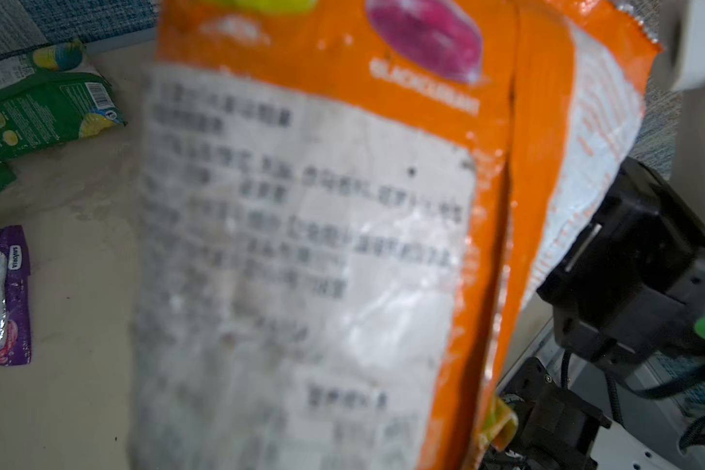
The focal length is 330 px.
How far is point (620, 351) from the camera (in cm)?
13.6
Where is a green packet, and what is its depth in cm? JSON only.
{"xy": [33, 101], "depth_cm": 39.0}
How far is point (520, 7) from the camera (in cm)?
6.1
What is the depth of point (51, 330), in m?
0.355
